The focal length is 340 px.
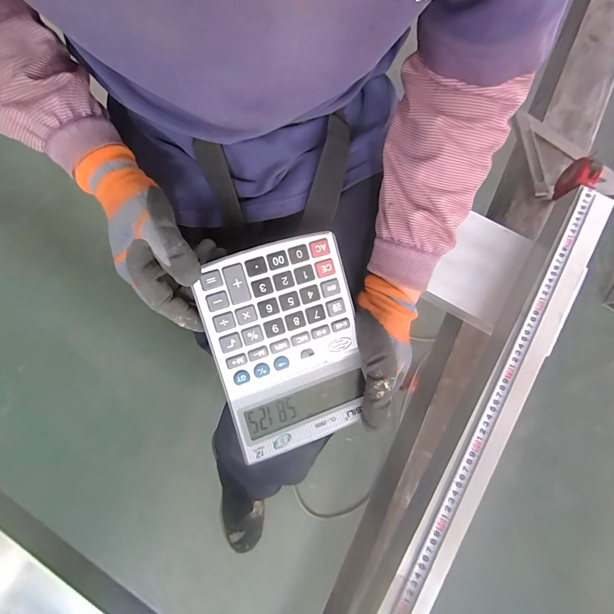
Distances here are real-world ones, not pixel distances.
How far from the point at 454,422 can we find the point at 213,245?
15.09 inches

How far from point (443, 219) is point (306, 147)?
153 millimetres

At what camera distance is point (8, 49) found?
252 millimetres

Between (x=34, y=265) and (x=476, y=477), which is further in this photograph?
(x=34, y=265)

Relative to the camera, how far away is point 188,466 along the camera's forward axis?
977mm

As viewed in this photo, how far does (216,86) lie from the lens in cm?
24.4

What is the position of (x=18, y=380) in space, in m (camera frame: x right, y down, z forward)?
(-0.846, 0.209, 0.999)

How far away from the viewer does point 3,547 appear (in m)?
0.483

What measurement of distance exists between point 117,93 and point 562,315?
59.2 centimetres

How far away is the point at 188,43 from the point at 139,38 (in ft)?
0.100

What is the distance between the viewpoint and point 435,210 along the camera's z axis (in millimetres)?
309

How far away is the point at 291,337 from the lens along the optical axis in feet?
1.115

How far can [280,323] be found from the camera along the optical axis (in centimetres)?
33.5

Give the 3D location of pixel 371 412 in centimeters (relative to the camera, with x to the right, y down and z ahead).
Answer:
(6.2, 9.8, 33.5)

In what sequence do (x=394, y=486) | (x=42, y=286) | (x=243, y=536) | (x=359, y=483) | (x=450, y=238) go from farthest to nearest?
(x=42, y=286) > (x=359, y=483) > (x=243, y=536) > (x=394, y=486) > (x=450, y=238)

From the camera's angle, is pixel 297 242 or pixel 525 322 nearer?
pixel 297 242

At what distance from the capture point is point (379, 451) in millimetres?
956

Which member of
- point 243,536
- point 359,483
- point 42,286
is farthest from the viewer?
point 42,286

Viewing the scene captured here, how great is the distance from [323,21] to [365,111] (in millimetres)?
152

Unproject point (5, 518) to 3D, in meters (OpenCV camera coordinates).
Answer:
(-0.425, 0.293, 0.496)

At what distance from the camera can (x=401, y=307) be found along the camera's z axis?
0.336 meters

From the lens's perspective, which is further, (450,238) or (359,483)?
(359,483)

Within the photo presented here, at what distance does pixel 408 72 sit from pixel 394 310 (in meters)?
0.226
